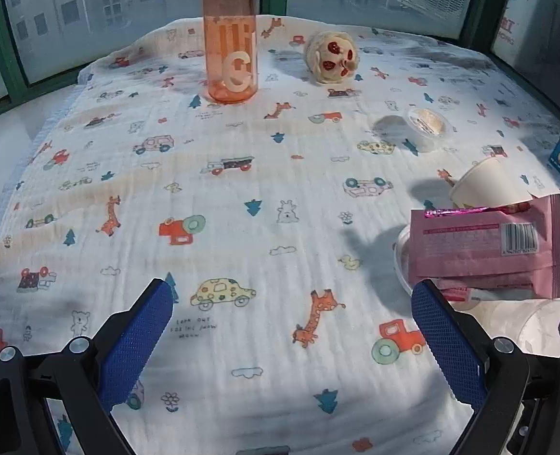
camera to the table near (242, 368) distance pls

19.3 centimeters.

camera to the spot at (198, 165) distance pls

30.9 centimeters.

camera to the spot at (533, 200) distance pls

15.4 centimeters.

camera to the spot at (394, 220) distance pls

27.2 centimeters.

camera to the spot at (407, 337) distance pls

20.5 centimeters.

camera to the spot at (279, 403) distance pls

17.8 centimeters.

